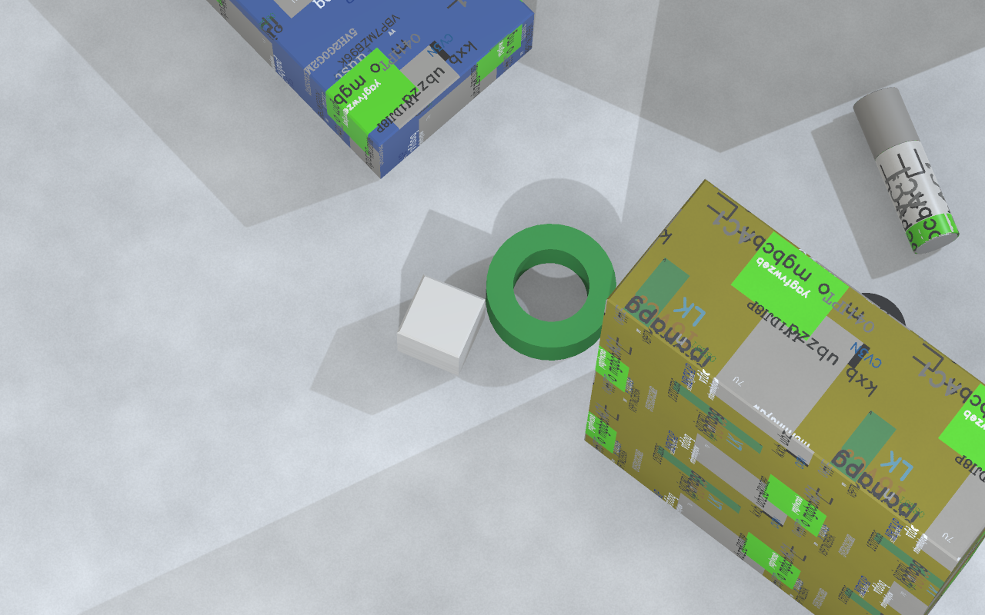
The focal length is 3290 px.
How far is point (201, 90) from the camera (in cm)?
142.3
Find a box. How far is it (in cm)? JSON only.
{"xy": [790, 416], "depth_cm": 117.8}
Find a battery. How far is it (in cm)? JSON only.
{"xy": [906, 171], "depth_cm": 139.4}
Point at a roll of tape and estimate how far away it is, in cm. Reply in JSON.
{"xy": [535, 253], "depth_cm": 138.4}
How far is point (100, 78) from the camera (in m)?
1.424
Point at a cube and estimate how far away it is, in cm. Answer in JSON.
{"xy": [441, 324], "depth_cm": 136.3}
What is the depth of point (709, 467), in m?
1.281
